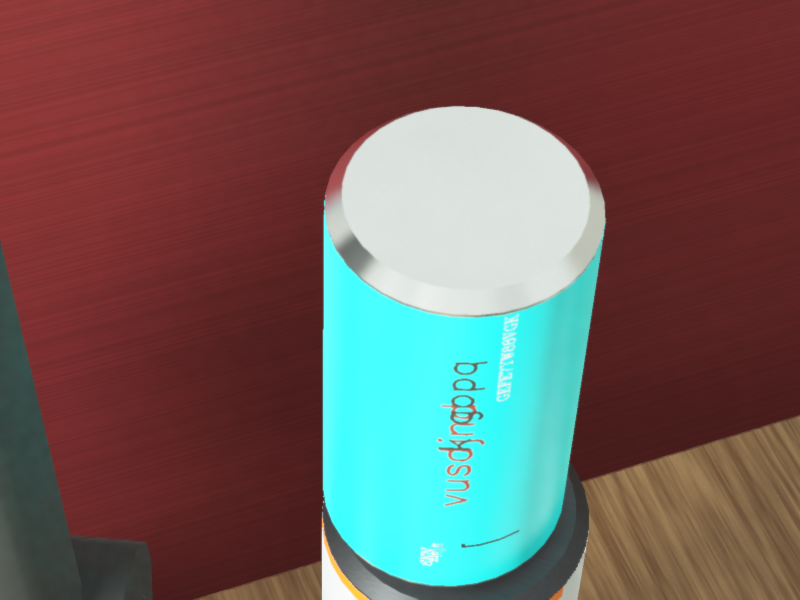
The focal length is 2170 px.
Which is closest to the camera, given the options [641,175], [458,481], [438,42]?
[458,481]

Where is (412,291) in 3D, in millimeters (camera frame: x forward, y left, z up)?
(491, -3, 2)

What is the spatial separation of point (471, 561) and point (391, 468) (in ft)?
0.14

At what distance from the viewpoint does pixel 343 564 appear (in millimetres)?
589

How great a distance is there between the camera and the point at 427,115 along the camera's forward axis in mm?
524

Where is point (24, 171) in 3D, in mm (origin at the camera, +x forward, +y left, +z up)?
(842, 145, 50)

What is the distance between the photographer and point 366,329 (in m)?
0.51

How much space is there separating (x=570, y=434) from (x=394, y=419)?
0.06 m

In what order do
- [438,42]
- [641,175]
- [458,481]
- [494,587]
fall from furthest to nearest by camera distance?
[641,175] > [438,42] > [494,587] > [458,481]

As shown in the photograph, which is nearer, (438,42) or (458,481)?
(458,481)

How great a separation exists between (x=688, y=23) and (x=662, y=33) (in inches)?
0.48

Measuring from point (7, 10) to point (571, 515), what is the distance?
1.009 feet

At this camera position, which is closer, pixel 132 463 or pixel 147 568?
pixel 147 568

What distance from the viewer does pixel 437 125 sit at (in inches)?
20.54

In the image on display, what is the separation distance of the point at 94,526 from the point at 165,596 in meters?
0.09

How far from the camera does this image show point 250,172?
890 millimetres

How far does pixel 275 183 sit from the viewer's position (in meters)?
0.90

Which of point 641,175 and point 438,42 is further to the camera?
point 641,175

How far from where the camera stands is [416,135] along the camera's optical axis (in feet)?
1.70

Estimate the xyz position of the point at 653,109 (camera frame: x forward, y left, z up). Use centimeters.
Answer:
(95.6, -11.1, 8.4)

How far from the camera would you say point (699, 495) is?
91.4 centimetres

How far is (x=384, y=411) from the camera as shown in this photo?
52.6 cm

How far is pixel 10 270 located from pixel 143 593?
21.8 cm
